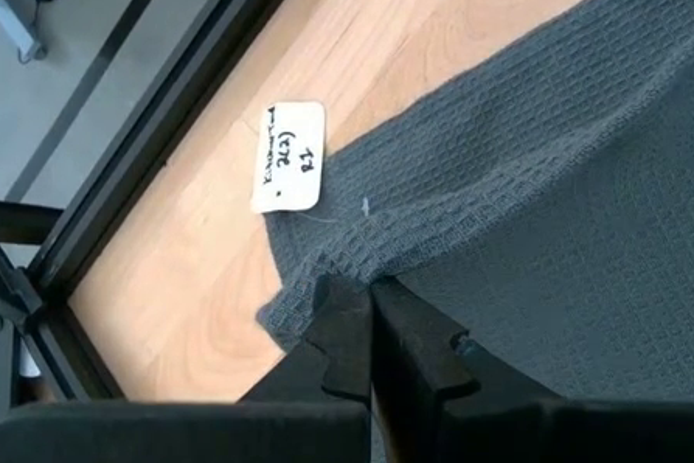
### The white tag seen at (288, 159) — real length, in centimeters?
My estimate is 5.1 cm.

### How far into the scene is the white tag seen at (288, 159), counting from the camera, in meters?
0.225 m from the camera.

